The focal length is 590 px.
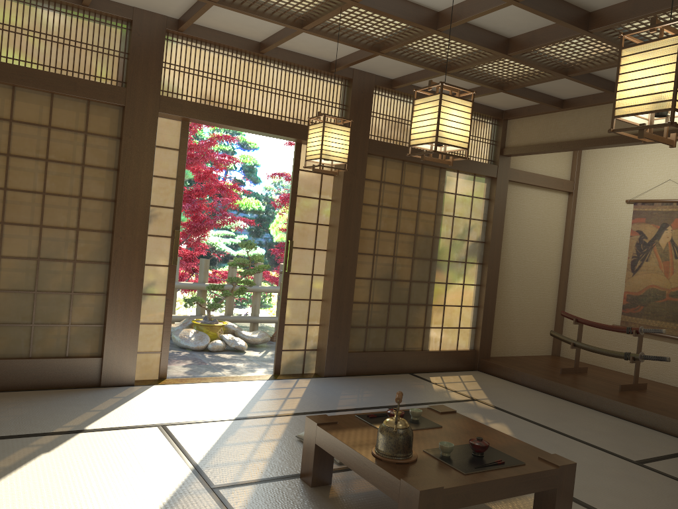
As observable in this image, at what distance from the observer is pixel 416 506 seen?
241 cm

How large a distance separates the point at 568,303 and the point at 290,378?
12.8 ft

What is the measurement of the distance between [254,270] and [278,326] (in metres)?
1.90

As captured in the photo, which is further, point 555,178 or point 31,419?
point 555,178

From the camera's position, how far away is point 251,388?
502cm

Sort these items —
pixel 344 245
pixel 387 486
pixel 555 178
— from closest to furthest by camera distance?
pixel 387 486, pixel 344 245, pixel 555 178

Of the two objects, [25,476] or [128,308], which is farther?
[128,308]

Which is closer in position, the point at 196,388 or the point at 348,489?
the point at 348,489

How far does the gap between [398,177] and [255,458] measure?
3491 mm

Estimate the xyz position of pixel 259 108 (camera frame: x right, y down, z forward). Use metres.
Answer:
(-0.71, -1.31, 5.27)

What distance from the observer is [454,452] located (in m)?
2.91

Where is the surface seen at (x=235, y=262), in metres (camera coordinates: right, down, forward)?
(-1.31, 0.10, 7.40)

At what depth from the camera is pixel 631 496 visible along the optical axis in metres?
3.47

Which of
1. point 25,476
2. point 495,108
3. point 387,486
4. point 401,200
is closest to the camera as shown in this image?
point 387,486

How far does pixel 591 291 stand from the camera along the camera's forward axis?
7.20m

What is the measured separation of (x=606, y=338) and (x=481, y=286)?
1.66 metres

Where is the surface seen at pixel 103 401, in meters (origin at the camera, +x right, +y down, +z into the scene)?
(-1.72, 1.07, 4.28)

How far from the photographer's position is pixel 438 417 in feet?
11.5

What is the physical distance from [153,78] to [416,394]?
354 centimetres

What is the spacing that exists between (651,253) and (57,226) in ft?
19.7

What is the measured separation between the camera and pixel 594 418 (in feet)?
16.9

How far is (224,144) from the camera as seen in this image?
11592 mm

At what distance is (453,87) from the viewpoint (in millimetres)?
2917
